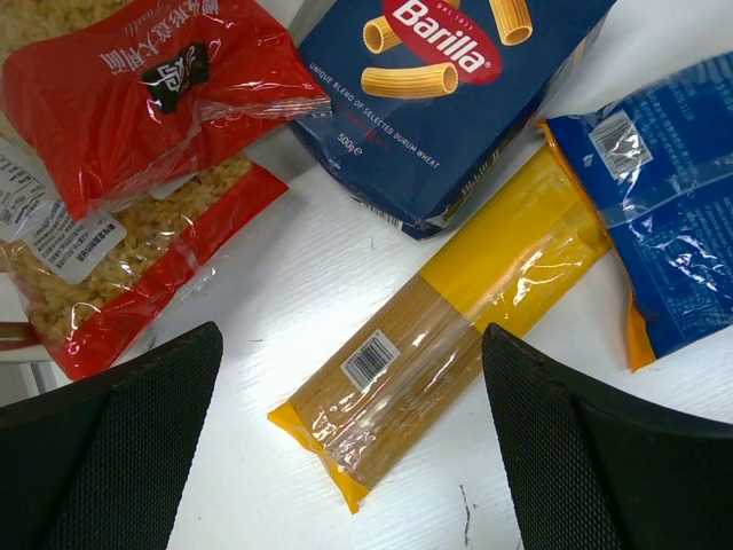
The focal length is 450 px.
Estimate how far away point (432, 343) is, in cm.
29.7
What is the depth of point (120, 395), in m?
0.089
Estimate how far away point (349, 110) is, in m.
0.285
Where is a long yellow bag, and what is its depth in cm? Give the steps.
Location: (533, 241)
Edge pixels: (320, 455), (582, 200)
Apparent span = √((582 − 320)² + (455 − 200)²) = 366 px
Real span ≈ 24.4 cm
Depth = focal length × real span / apparent span = 450 × 24.4 / 366 = 30.0 cm
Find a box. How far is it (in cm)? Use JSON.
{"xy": [433, 83], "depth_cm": 27.6}
